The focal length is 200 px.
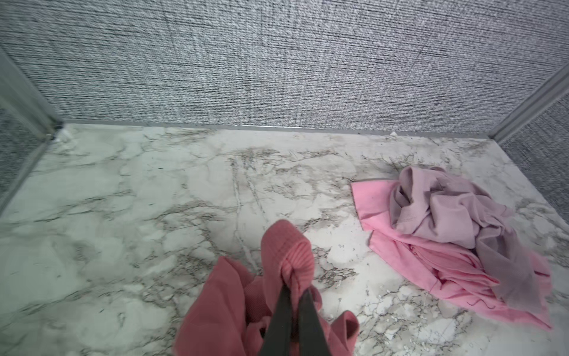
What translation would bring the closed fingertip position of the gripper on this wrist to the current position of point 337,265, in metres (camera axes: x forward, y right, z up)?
(0.240, 0.077, -0.079)

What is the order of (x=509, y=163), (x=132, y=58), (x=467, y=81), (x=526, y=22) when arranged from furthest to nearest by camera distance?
(x=509, y=163) > (x=467, y=81) > (x=526, y=22) > (x=132, y=58)

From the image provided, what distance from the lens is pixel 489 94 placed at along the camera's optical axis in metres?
0.54

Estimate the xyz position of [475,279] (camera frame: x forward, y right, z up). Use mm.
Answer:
(301, 278, -137)

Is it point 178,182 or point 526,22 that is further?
point 526,22

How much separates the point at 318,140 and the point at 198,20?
31.7 cm

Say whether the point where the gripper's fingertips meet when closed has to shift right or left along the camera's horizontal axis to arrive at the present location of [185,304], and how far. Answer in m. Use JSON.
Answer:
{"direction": "left", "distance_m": 0.147}

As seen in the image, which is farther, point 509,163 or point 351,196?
point 509,163

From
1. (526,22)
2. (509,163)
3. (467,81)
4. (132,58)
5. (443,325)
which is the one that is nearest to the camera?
(443,325)

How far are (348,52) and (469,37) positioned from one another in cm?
25.8

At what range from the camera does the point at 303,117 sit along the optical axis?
514 millimetres

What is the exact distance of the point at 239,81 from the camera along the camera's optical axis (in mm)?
428

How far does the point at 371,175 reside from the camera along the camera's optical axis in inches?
17.84

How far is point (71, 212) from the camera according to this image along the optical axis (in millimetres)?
316

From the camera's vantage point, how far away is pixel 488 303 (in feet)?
1.05

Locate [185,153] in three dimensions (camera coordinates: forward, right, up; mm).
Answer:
(410, -220, 56)

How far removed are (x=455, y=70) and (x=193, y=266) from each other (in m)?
0.67

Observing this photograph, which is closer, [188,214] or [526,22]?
[188,214]

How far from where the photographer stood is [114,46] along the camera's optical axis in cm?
35.2

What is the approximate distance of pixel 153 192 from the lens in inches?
13.91

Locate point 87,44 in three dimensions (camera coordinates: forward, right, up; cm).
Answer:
(34.4, -35.4, 22.4)

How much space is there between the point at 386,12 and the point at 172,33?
15.19 inches

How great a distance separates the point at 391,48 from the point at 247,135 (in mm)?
353

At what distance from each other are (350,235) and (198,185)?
0.30 meters

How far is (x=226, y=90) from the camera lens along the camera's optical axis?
1.446 feet

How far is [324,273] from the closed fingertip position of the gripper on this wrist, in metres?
0.25

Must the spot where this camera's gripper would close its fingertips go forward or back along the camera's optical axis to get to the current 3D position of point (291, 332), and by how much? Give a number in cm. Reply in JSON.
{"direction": "back", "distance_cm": 2.9}
